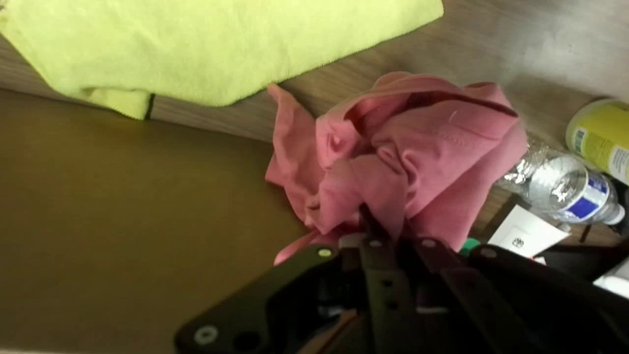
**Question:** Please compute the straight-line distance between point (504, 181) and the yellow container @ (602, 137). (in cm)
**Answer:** 10 cm

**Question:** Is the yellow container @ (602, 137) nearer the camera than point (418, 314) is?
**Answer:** no

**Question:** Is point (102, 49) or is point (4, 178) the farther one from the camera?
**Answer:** point (102, 49)

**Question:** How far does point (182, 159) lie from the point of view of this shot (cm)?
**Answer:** 32 cm

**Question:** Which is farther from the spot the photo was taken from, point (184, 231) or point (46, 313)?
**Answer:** point (184, 231)

